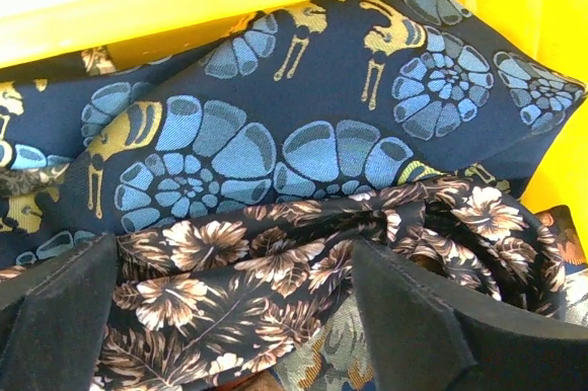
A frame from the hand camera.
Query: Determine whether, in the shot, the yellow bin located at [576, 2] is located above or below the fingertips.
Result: Above
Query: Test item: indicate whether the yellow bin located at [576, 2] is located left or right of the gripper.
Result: Right
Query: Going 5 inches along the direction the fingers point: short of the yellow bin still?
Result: No
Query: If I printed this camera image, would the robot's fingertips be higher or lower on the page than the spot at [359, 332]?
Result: Higher
